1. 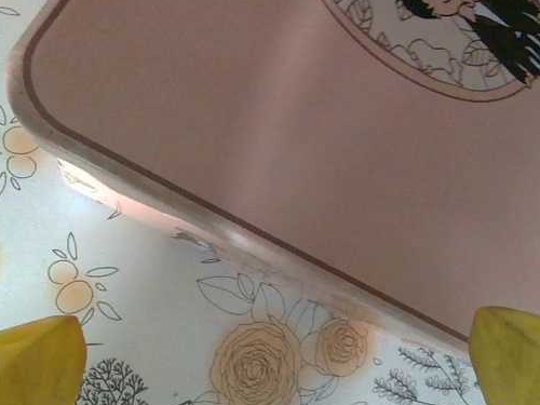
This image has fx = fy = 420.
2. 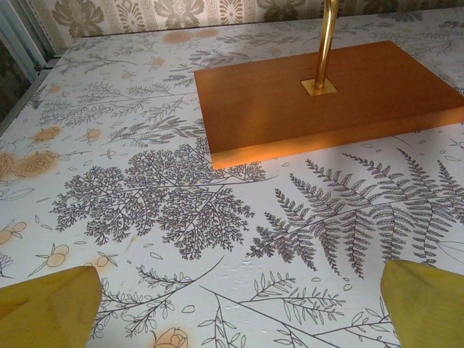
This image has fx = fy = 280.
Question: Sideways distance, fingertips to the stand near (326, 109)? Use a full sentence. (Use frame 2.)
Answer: Measured left/right from the fingertips, the stand near (326, 109) sits 7.3 cm to the right.

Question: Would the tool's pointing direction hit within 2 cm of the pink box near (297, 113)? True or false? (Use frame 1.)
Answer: false

